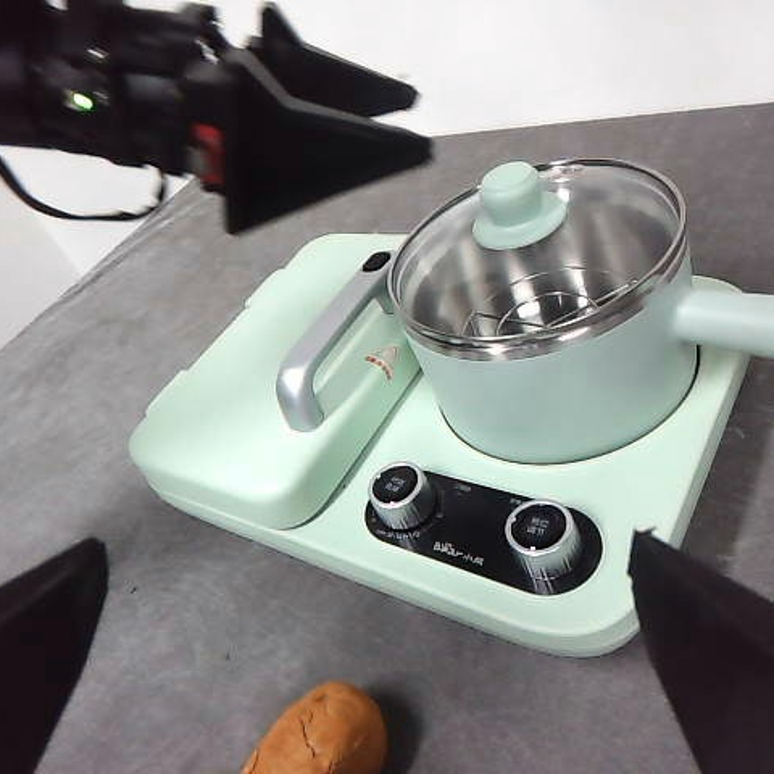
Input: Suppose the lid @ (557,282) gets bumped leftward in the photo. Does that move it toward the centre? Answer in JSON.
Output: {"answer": "yes"}
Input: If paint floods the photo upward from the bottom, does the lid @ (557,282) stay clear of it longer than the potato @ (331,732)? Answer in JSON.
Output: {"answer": "yes"}
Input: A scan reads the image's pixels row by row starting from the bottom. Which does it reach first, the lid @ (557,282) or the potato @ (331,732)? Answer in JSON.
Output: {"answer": "the potato"}
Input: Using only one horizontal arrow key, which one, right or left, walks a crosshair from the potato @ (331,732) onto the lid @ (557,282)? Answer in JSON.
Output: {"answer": "right"}
